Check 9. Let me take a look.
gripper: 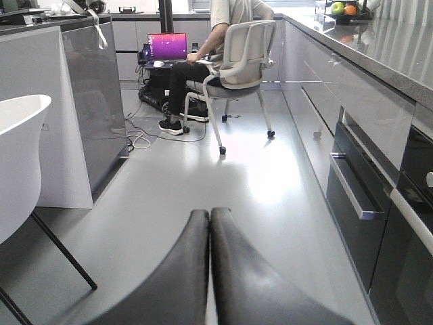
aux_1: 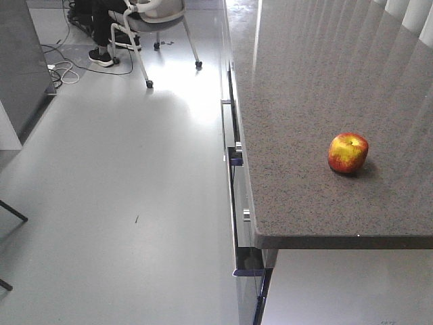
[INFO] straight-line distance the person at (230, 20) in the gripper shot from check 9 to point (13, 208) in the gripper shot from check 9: 1.73 metres.
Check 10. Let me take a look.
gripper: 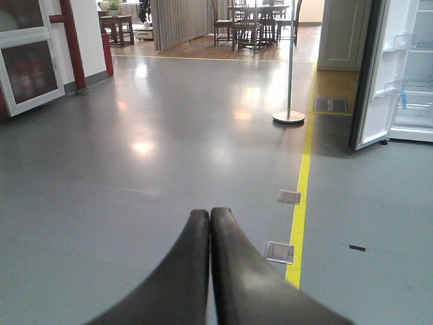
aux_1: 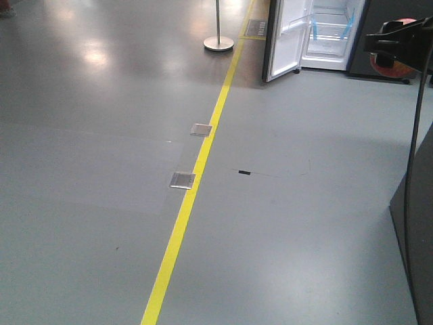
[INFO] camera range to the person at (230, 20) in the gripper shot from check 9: 2.14 metres.
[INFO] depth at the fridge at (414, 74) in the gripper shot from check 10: 2.56 metres.
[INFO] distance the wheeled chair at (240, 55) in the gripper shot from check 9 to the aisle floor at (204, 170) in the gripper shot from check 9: 0.77 metres.
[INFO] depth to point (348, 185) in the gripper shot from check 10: 1.85 metres.
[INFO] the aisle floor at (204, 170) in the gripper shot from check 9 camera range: 2.14 metres.
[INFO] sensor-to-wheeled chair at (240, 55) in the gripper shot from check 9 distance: 2.14 metres.
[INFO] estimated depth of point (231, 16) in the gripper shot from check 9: 2.14 metres.
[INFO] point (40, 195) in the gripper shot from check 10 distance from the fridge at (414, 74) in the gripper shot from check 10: 2.71 metres.
